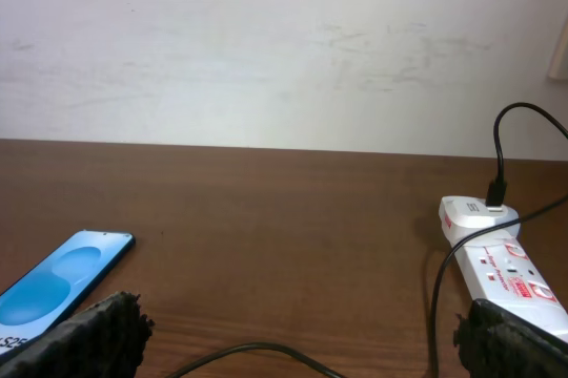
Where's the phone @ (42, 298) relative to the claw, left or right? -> Left
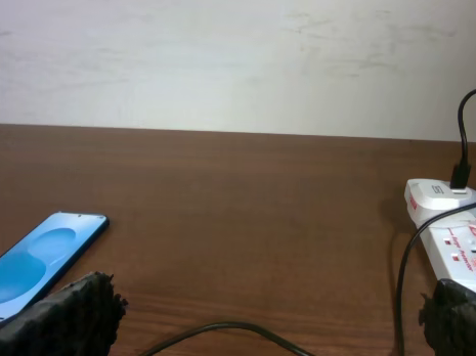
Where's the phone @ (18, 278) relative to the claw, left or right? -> Left
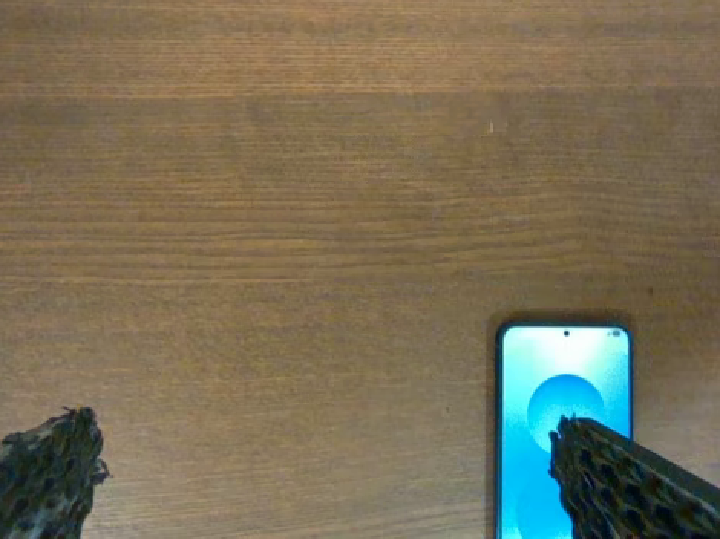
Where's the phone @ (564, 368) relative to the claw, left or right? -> Right
